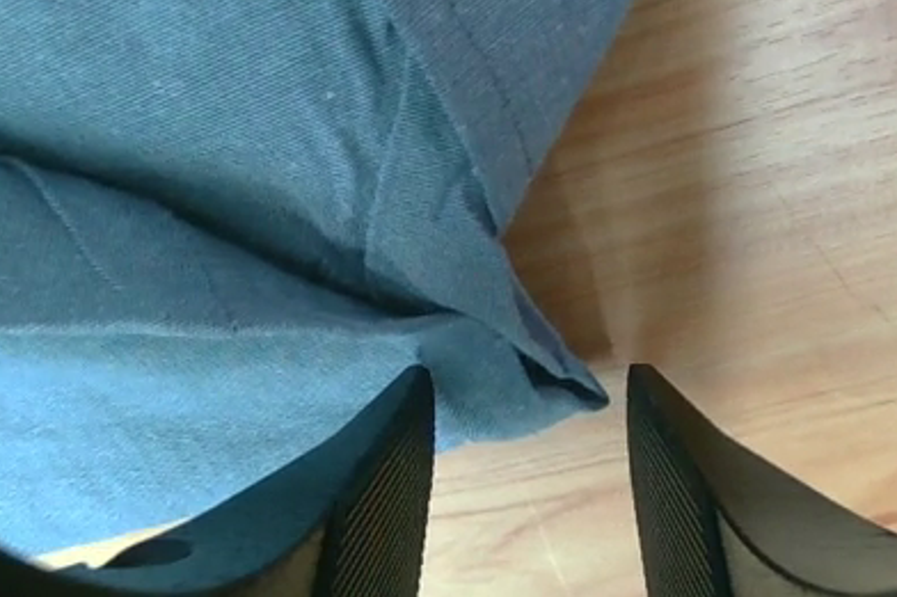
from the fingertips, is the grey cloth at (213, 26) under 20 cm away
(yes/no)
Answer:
yes
